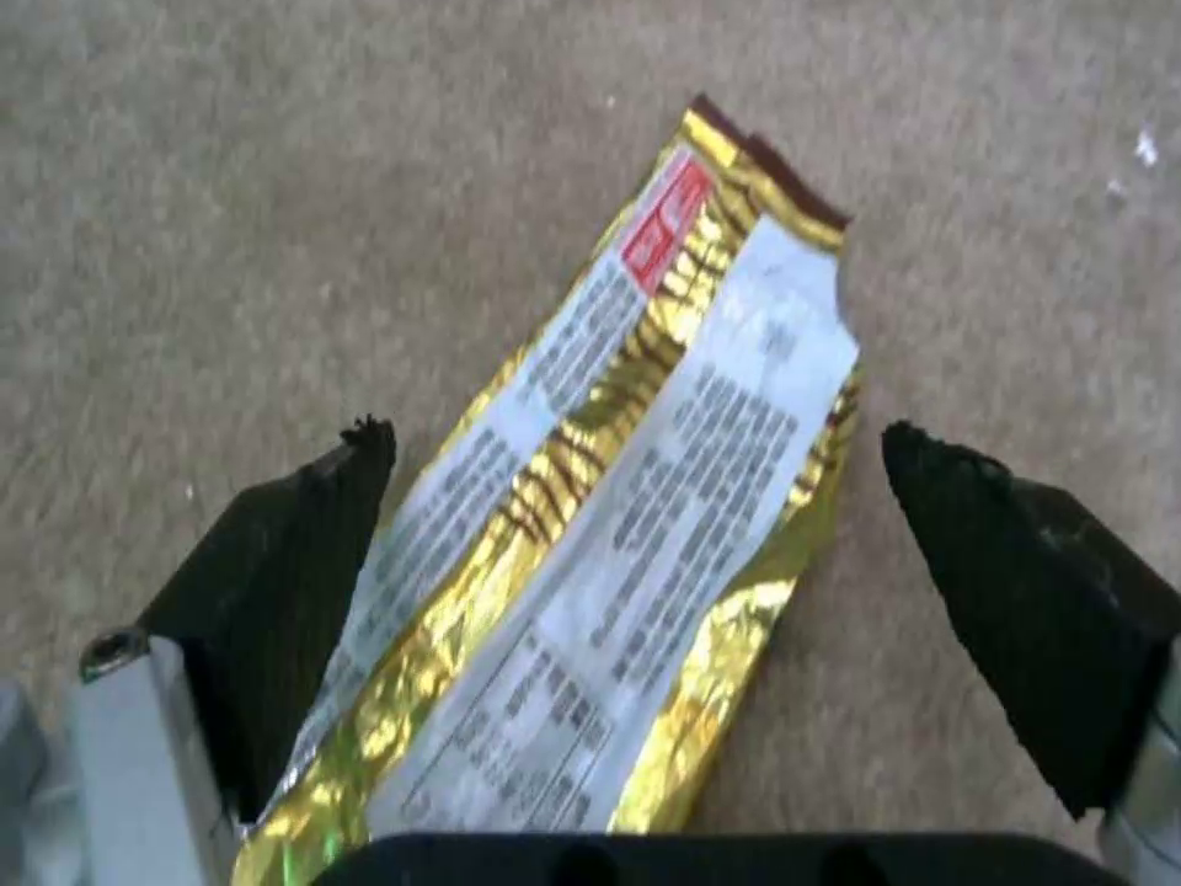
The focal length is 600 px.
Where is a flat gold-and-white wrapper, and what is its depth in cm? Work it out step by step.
Position in the image: (615, 555)
Opposite edges: (424, 469), (768, 638)
Apparent size = √((768 - 424)² + (638 - 469)²) = 383 px
Actual size ≈ 7.9 cm
Distance from the camera = focal length · actual size / apparent size = 600 · 7.9 / 383 = 12.4 cm
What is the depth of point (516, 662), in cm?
11.8
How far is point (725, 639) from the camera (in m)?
0.125
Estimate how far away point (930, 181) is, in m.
0.192
